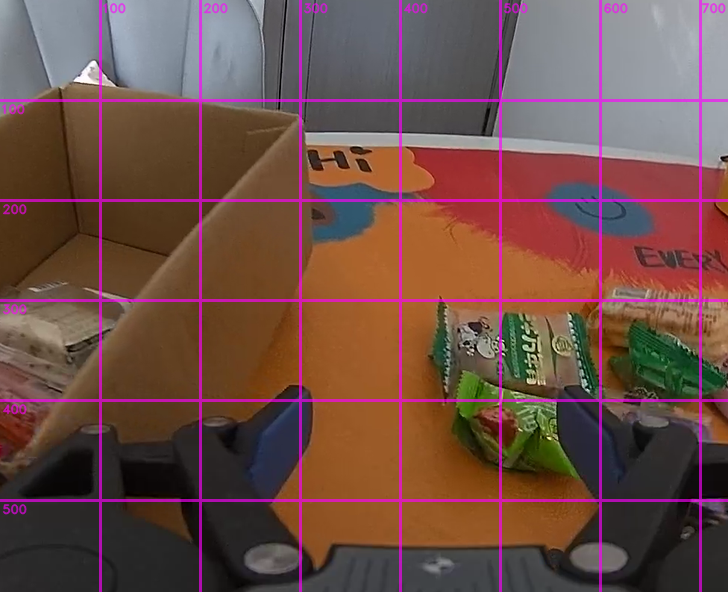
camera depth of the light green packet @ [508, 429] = 0.211 meters.
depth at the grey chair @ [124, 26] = 0.746 meters.
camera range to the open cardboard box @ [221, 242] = 0.180 meters.
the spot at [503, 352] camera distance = 0.253 meters.
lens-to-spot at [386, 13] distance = 1.699 meters.
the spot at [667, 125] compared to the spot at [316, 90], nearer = The spot at [667, 125].
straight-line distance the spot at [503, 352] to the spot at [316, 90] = 1.764 meters.
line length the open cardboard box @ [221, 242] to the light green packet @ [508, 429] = 0.130 meters.
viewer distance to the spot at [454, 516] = 0.206 meters.
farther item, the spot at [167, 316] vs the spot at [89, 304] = The spot at [89, 304].
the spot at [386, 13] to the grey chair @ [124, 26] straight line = 1.179 meters.
